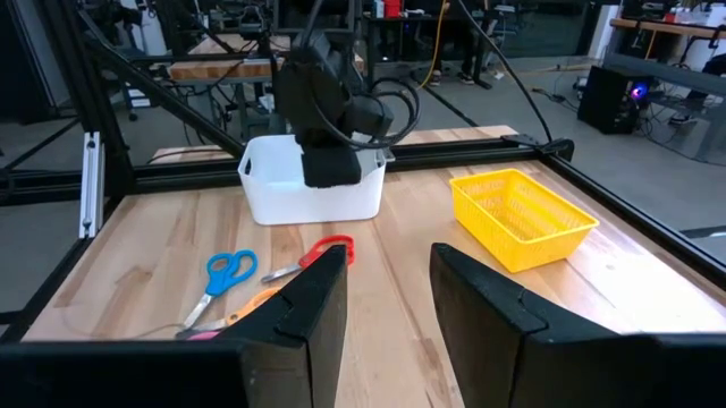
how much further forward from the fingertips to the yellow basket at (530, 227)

0.355 metres.

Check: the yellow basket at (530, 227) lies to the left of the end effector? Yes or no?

No.

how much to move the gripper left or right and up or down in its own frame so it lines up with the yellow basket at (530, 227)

0.216 metres to the right, 0.151 metres down.

